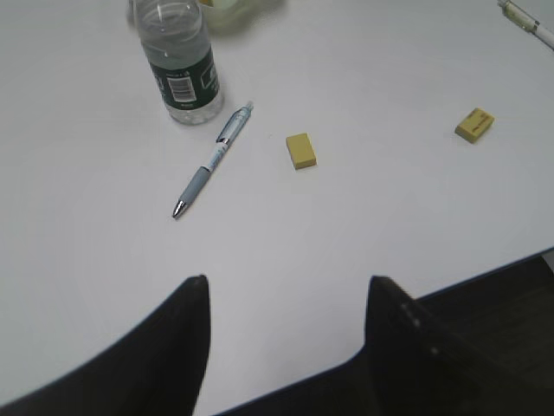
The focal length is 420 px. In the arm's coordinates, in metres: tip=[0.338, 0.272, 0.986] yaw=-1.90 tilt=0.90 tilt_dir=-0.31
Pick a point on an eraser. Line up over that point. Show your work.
Eraser: pixel (299, 145)
Where the gripper would land: (286, 391)
Gap right in the picture ≈ 0.013 m
Gap up in the picture ≈ 0.213 m
Picture right, in the arm's axes = (cos(yaw), sin(yaw)) = (cos(-1.90), sin(-1.90)) = (-0.323, -0.946)
Picture up, in the arm's axes = (-sin(yaw), cos(yaw)) = (0.946, -0.323)
Move = gap right × picture right + gap up × picture up = 0.013 × (-0.323, -0.946) + 0.213 × (0.946, -0.323) = (0.197, -0.081) m
New position = tip + move = (0.338, 0.272) + (0.197, -0.081) = (0.535, 0.191) m
Length of the move = √(0.197² + (-0.081)²) = 0.213 m
Lined up to begin with (within 0.02 m)? 0.213 ≥ 0.02, so no
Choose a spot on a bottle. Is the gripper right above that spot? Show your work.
Bottle: pixel (170, 26)
Where the gripper would land: (286, 391)
Gap right in the picture ≈ -0.095 m
Gap up in the picture ≈ 0.261 m
Picture right, in the arm's axes = (cos(yaw), sin(yaw)) = (cos(-1.90), sin(-1.90)) = (-0.323, -0.946)
Picture up, in the arm's axes = (-sin(yaw), cos(yaw)) = (0.946, -0.323)
Move = gap right × picture right + gap up × picture up = -0.095 × (-0.323, -0.946) + 0.261 × (0.946, -0.323) = (0.278, 0.006) m
New position = tip + move = (0.338, 0.272) + (0.278, 0.006) = (0.616, 0.278) m
Length of the move = √(0.278² + 0.006²) = 0.278 m
Lined up (within 0.02 m)? 0.278 ≥ 0.02, so no
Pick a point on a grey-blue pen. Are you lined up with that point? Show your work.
Grey-blue pen: pixel (241, 116)
Where the gripper would land: (286, 391)
Gap right in the picture ≈ -0.046 m
Gap up in the picture ≈ 0.256 m
Picture right, in the arm's axes = (cos(yaw), sin(yaw)) = (cos(-1.90), sin(-1.90)) = (-0.323, -0.946)
Picture up, in the arm's axes = (-sin(yaw), cos(yaw)) = (0.946, -0.323)
Move = gap right × picture right + gap up × picture up = -0.046 × (-0.323, -0.946) + 0.256 × (0.946, -0.323) = (0.257, -0.039) m
New position = tip + move = (0.338, 0.272) + (0.257, -0.039) = (0.595, 0.233) m
Length of the move = √(0.257² + (-0.039)²) = 0.260 m
Lined up (within 0.02 m)? 0.260 ≥ 0.02, so no
